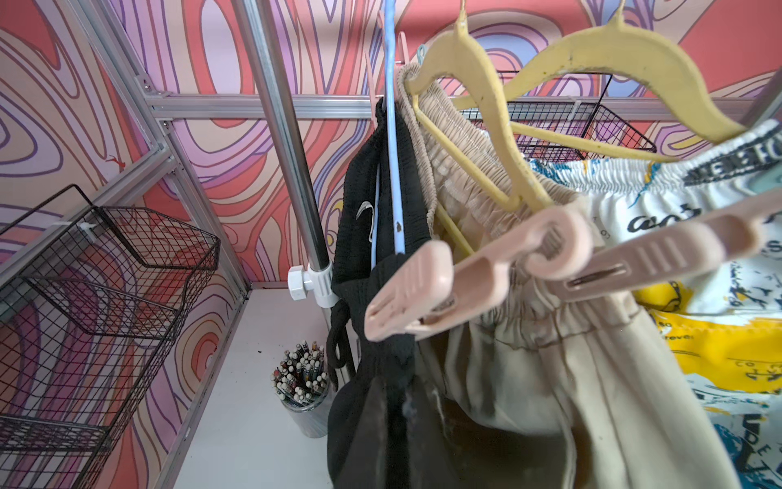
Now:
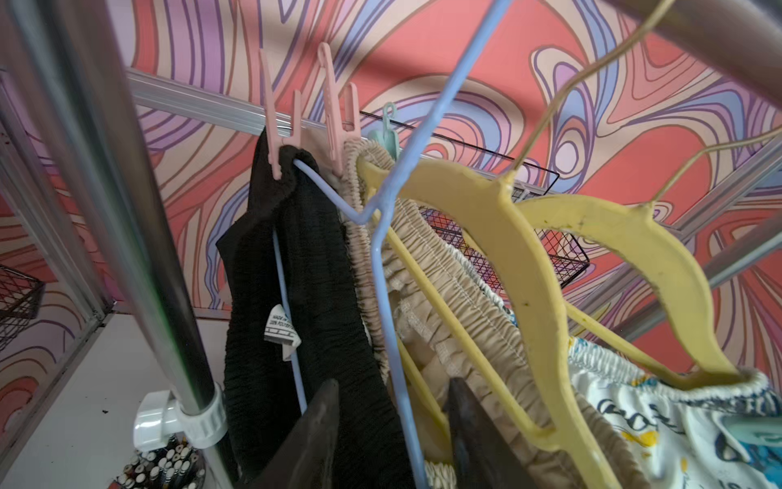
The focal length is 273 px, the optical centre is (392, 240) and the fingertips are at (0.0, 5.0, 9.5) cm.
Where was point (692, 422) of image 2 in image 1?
[719, 201]
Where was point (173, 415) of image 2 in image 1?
[308, 276]
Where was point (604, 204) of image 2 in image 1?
[583, 33]
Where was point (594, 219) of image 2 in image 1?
[579, 49]
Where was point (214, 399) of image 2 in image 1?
[329, 264]
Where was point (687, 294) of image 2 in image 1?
[673, 75]
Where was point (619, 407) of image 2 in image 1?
[650, 215]
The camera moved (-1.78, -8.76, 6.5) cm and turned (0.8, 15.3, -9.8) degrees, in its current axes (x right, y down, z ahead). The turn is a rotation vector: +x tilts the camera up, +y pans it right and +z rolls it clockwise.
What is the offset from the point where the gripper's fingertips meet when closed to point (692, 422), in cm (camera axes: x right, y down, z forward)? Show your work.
Match in image 1: (719, 201)
Lens distortion: small, but non-square pixels can throw off triangulation
Depth by eye ≈ 15.6 cm
Right of the camera ≈ 17.2 cm
Down from the camera ≈ 9.8 cm
Offset = (right, down, depth) - fingertips = (17.2, 9.8, 15.6) - (0.0, 5.0, 9.5) = (17.2, 4.8, 6.1) cm
If I closed now, would that point be between the fingertips? no
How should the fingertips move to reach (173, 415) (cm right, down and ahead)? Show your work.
Match in image 1: (308, 276)
Lens distortion: small
Without the rotation = (308, 276) rotated by (-0.8, -15.3, 9.8) degrees = (213, 261)
Parallax in y = 261 - 415 = -154 px
Pixels from centre = 261 - 240 = 21 px
Depth = (focal length · move down - pixels from centre · move ahead) / parallax = (273 · (-8.76) - 21 · 6.5) / (-154) = (-2391.48 - 136.5) / (-154) = -2527.98 / (-154) = 16.4 cm
Right of the camera ≈ -13.2 cm
Down from the camera ≈ 9.8 cm
Offset = (right, down, depth) - fingertips = (-13.2, 9.8, 16.4) - (0.0, 5.0, 9.5) = (-13.2, 4.8, 6.9) cm
If I closed now, would that point be between the fingertips? no
